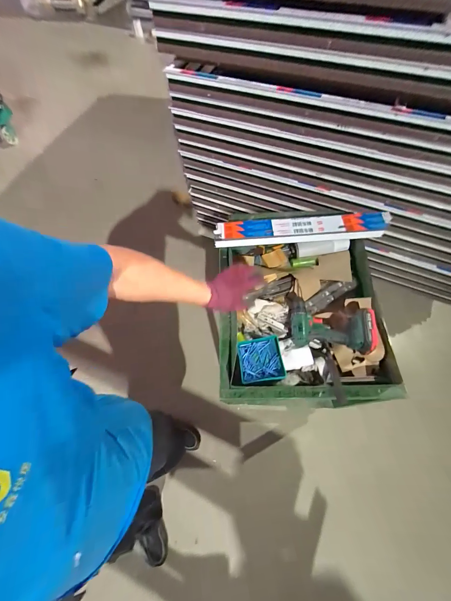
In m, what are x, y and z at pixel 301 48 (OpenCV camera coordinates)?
(0.235, -0.781, 0.769)

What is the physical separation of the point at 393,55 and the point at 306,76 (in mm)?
248

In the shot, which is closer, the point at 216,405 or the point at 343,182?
the point at 343,182

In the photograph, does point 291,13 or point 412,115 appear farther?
point 412,115

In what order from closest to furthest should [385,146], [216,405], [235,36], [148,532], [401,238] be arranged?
[235,36] < [385,146] < [148,532] < [401,238] < [216,405]

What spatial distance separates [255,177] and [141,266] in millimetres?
1023

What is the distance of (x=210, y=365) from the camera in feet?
4.810

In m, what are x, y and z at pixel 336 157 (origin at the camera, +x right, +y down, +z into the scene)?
(0.462, -0.594, 1.030)

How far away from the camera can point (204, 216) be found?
64.74 inches

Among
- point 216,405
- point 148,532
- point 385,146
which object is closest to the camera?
point 385,146

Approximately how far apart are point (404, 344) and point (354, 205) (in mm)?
838

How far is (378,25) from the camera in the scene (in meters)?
0.693

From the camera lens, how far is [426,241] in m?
1.160

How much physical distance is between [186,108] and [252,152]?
343 millimetres

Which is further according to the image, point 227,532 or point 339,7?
point 227,532

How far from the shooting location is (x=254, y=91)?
3.108 ft

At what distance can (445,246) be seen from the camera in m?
1.141

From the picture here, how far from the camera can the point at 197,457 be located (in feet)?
4.083

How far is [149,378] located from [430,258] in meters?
1.598

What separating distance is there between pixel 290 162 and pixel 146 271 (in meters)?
0.998

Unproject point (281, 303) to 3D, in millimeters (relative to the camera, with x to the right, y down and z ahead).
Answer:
(191, 11, 841)

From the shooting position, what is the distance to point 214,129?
1129 millimetres

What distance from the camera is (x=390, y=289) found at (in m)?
1.529
